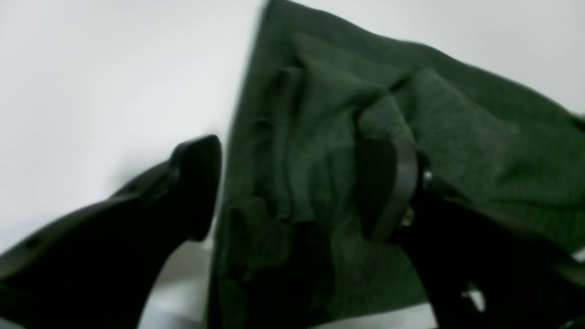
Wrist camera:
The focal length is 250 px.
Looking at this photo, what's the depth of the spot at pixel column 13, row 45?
Maybe 89 millimeters.
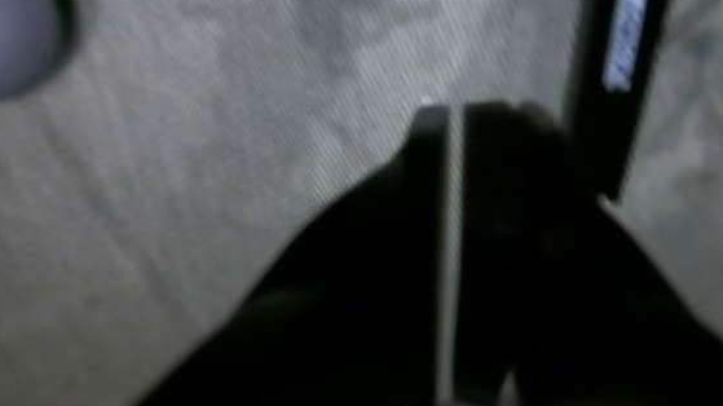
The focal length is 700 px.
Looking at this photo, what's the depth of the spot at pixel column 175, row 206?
Maybe 698 millimeters.
